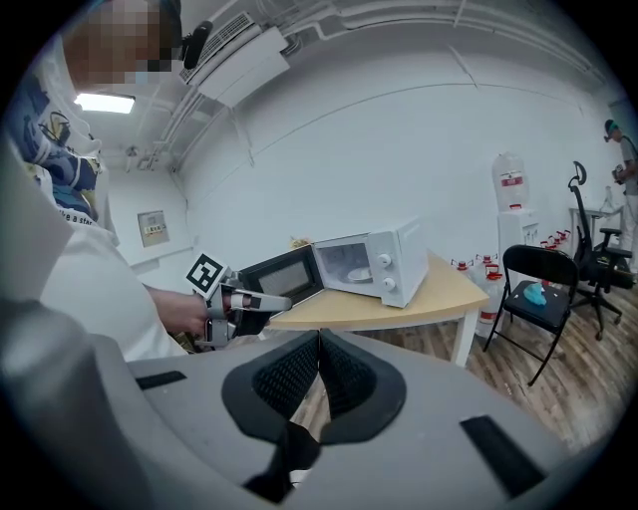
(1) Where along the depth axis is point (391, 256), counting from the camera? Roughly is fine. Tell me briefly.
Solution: Along the camera's viewing axis, point (391, 256) is 395mm out.
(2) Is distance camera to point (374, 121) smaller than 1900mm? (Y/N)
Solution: Y
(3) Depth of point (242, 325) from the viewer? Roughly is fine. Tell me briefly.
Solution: Point (242, 325) appears at a camera distance of 258mm.
